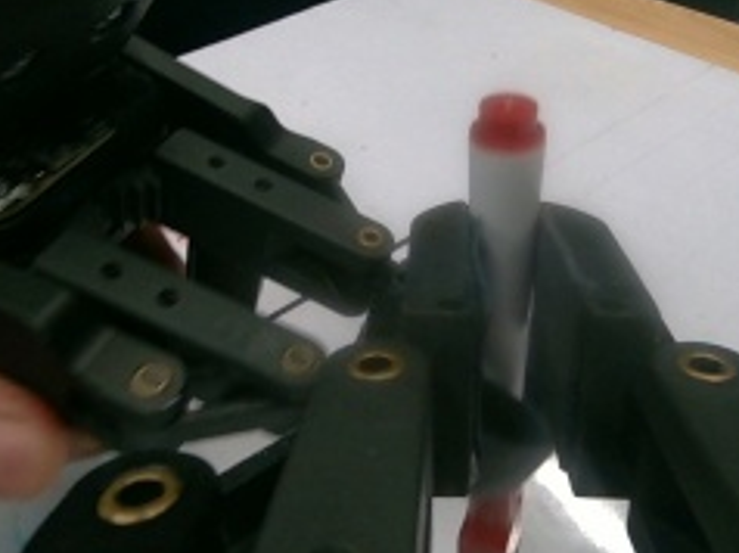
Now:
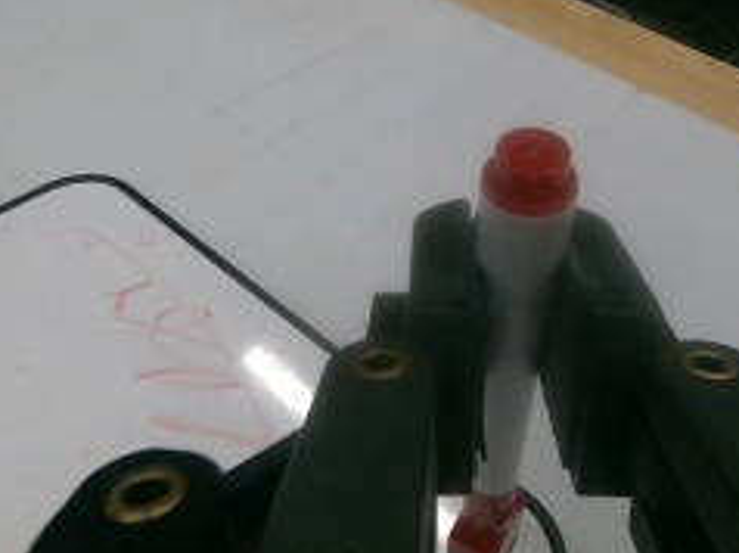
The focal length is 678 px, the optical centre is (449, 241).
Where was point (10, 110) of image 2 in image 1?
[393, 169]
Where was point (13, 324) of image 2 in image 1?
hidden
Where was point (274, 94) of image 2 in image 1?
[584, 153]
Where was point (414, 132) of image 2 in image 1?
[707, 182]
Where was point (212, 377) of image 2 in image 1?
hidden
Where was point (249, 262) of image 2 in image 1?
hidden
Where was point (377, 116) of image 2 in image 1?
[673, 170]
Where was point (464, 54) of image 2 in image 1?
out of view
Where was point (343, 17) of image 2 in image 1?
[629, 86]
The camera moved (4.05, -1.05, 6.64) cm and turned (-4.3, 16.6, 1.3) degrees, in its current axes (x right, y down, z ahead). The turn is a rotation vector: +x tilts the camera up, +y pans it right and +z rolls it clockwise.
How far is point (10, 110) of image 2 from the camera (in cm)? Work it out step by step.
Same point in image 1: (393, 169)
Lens distortion: small
Without the rotation = (393, 169) rotated by (4.3, -16.6, -1.3) degrees = (180, 113)
Parallax in x = 180 - 10 = 170 px
Pixels from centre = 180 - 449 = -269 px
Depth = (focal length × move right - pixels from centre × move ahead) / parallax = (678 × 4.05 - (-269) × 6.64) / 170 = (2745.9 - (-1786.16)) / 170 = 4532.06 / 170 = 26.7 cm
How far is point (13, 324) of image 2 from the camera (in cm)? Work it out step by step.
Same point in image 1: hidden, so can't triangulate
Depth ≈ 18.9 cm
